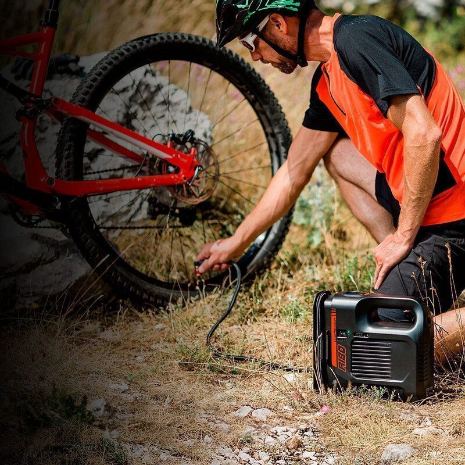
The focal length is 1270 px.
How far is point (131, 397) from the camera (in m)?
4.95
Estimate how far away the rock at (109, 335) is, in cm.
595.3
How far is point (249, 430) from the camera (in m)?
4.54
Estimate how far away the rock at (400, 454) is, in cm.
415.6
